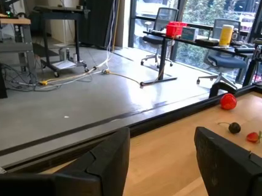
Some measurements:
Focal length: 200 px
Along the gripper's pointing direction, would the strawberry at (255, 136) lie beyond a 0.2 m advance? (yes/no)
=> Yes
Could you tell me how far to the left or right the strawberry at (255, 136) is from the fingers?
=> For the strawberry at (255, 136): 23.6 cm to the right.
